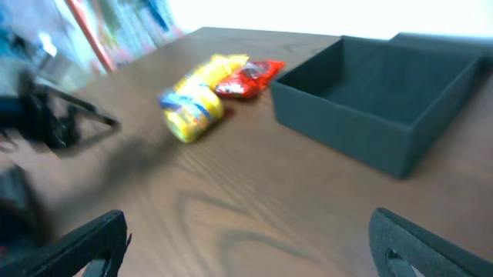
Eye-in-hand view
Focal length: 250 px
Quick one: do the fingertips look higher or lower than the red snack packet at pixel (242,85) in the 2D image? lower
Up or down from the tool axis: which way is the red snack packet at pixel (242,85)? down
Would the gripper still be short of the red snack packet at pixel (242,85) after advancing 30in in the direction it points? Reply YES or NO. NO
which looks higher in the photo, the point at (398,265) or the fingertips the fingertips
